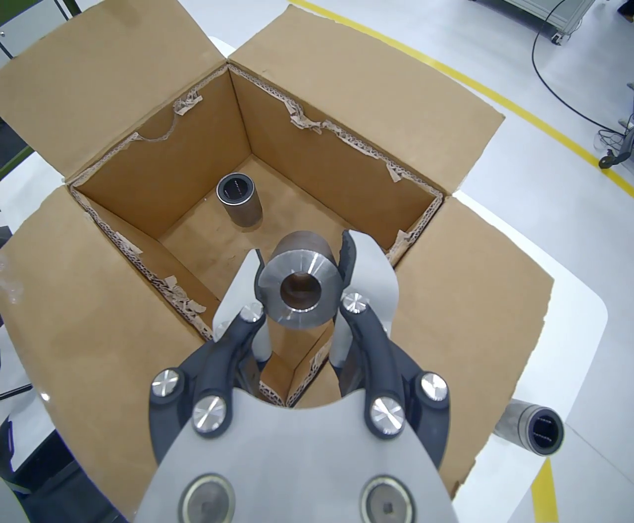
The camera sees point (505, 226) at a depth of 37.8 cm.
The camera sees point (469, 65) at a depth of 147.6 cm.
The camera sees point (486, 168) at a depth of 117.0 cm.
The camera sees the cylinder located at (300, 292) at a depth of 10.6 cm.
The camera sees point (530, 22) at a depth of 170.7 cm.
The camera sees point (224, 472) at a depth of 4.7 cm.
